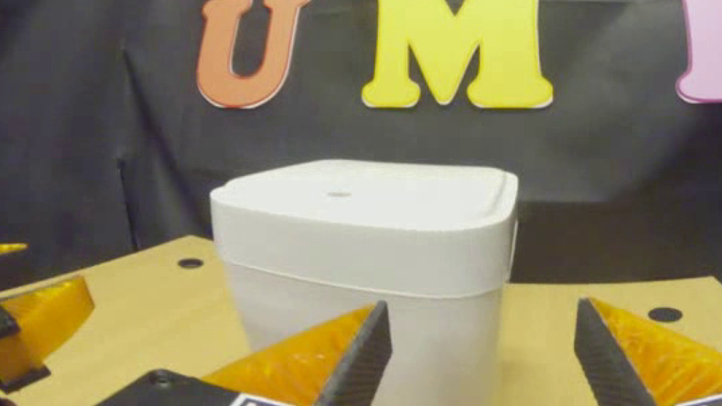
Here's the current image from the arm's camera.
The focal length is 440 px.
* **the garbage bin located at (366,293) distance from viewpoint:** 25.0 cm
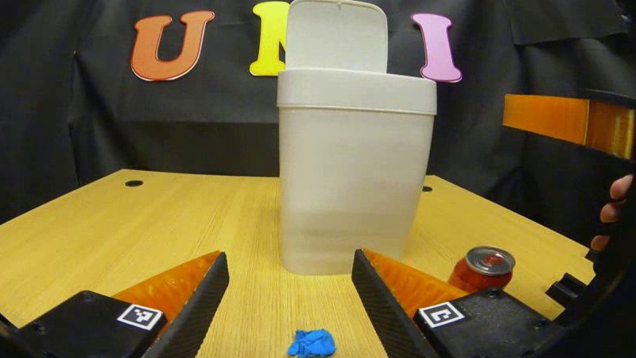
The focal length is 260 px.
* **the white bin located at (353,177) distance from viewpoint:** 27.1 cm
